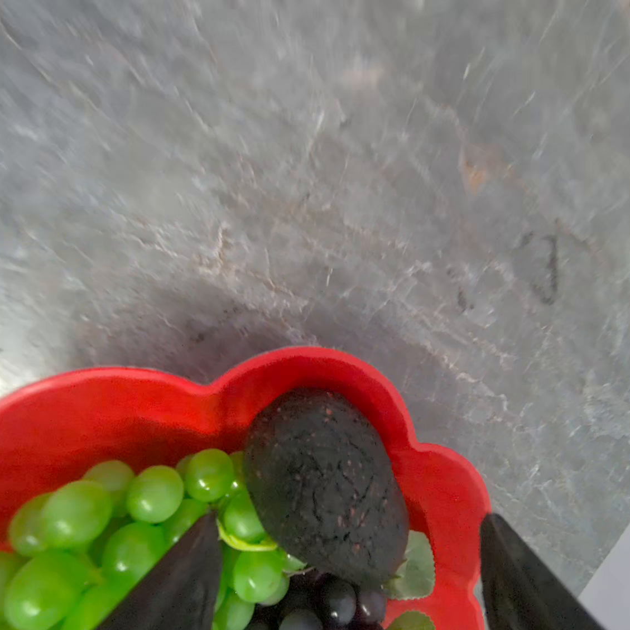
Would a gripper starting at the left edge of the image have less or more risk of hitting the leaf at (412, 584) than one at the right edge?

less

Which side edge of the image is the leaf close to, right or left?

right

